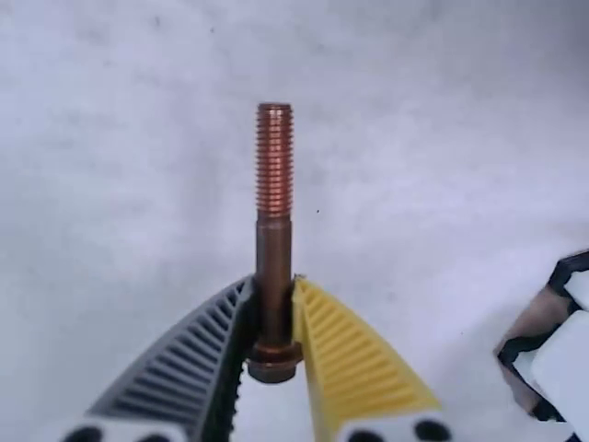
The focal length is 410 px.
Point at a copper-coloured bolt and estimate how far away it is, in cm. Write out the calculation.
Location: (274, 356)
Edge pixels: (274, 103), (274, 382)
Size in the image = 382 − 103 = 279 px
True size ≈ 8.1 cm
Distance = focal length × true size / size in the image = 410 × 8.1 / 279 = 11.9 cm
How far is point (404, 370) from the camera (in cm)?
9.3
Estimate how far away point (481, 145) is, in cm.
17.1
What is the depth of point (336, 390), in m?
0.090
